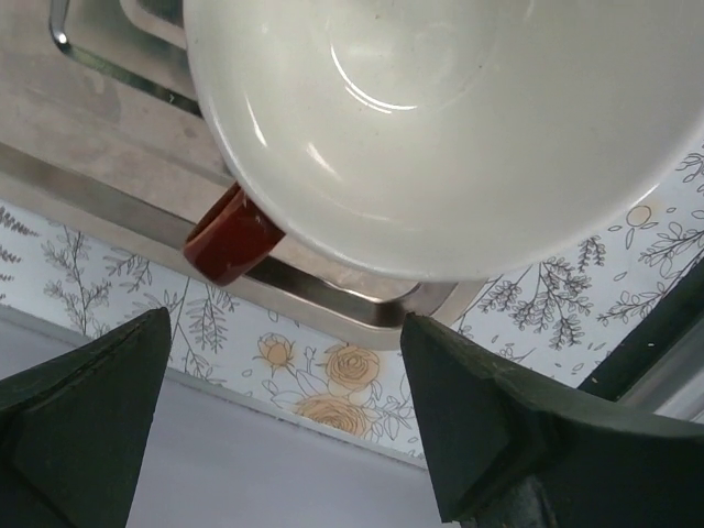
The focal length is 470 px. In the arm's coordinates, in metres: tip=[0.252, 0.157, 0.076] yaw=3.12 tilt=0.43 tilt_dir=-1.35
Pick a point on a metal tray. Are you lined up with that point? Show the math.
Metal tray: pixel (48, 114)
Spot straight below the gripper: (303, 247)
Error right in the image ≈ -0.103 m
Error up in the image ≈ 0.054 m
Image right, in the arm's axes = (cos(yaw), sin(yaw)) = (cos(3.12), sin(3.12)) = (-1.000, 0.022)
Image up, in the arm's axes = (-sin(yaw), cos(yaw)) = (-0.022, -1.000)
Move = error right × image right + error up × image up = -0.103 × (-1.000, 0.022) + 0.054 × (-0.022, -1.000) = (0.102, -0.056) m
Target = tip + move = (0.252, 0.157) + (0.102, -0.056) = (0.354, 0.101) m
Distance to move = √(0.102² + (-0.056)²) = 0.116 m
Lined up (within 0.02 m)? 0.116 ≥ 0.02, so no
